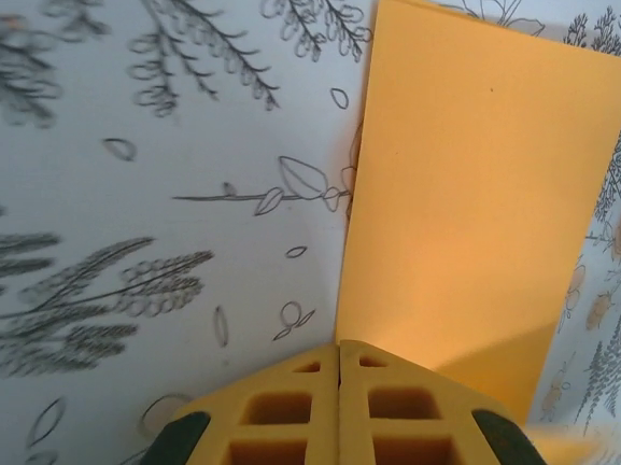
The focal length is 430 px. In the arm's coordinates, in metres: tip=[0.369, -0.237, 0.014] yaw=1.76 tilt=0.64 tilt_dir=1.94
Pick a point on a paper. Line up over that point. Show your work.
Paper: at (476, 196)
Where the gripper would land: (331, 356)
Error right in the image ≈ 0.042 m
Error up in the image ≈ 0.032 m
Image right, in the arm's axes = (cos(yaw), sin(yaw)) = (cos(1.76), sin(1.76)) = (-0.188, 0.982)
Image up, in the arm's axes = (-sin(yaw), cos(yaw)) = (-0.982, -0.188)
Move = error right · image right + error up · image up = 0.042 · (-0.188, 0.982) + 0.032 · (-0.982, -0.188) = (-0.039, 0.035) m
Goal = tip + move = (0.369, -0.237) + (-0.039, 0.035) = (0.330, -0.202) m
Distance to move = √((-0.039)² + 0.035²) = 0.052 m
Already lined up (within 0.02 m)? 0.052 ≥ 0.02, so no
